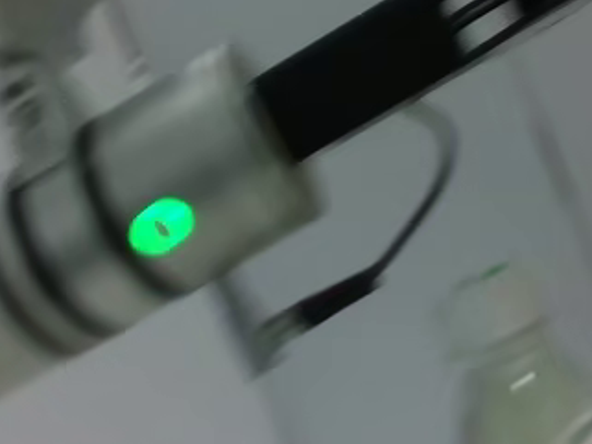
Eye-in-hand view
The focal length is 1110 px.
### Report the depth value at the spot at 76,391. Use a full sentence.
From the lens, the spot at 76,391 is about 89.0 cm away.

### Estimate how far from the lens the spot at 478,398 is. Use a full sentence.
The image puts the spot at 478,398 at a depth of 33.2 cm.

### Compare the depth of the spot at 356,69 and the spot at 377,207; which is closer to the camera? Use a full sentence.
Of the spot at 356,69 and the spot at 377,207, the one in front from the camera's view is the spot at 356,69.

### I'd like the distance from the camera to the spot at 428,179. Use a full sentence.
In this image, the depth of the spot at 428,179 is roughly 71.1 cm.

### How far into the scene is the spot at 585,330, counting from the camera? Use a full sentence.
The camera is separated from the spot at 585,330 by 65.2 cm.

